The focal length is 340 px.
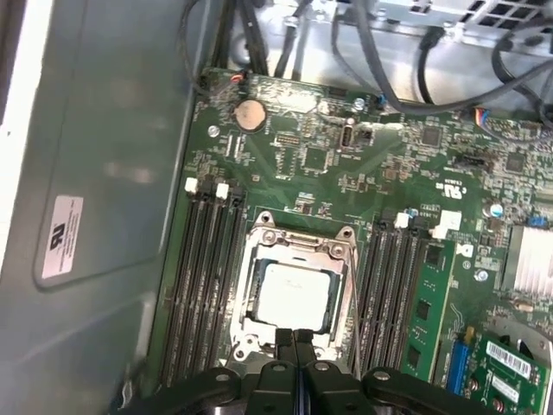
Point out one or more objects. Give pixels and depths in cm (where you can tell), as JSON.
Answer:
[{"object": "pale square cpu", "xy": [294, 293], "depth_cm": 22.4}, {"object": "wire", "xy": [353, 293]}, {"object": "case wall", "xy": [111, 174], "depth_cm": 15.3}, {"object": "cpu cover", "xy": [299, 245], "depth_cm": 22.7}]

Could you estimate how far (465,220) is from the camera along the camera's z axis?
0.749 feet

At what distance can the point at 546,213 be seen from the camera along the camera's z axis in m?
0.226

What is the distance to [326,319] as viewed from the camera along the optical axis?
22.7 centimetres

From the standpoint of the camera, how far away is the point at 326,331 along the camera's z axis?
225 mm

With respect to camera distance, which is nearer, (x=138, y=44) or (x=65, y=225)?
(x=65, y=225)

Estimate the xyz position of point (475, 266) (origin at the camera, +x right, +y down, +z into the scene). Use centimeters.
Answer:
(13.5, 3.7, 22.7)

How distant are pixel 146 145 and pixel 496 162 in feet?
0.729

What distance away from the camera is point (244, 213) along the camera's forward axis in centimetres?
23.4

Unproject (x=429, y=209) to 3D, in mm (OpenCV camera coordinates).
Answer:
(104, -1, 229)

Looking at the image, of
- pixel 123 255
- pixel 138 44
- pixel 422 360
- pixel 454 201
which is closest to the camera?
pixel 138 44

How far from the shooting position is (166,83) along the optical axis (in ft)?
0.626

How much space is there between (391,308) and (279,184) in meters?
0.111

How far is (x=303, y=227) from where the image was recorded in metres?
0.232

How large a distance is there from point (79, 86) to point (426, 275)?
0.207 meters

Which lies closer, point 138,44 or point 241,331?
point 138,44

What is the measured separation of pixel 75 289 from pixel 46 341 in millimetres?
22

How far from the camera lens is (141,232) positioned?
195 millimetres
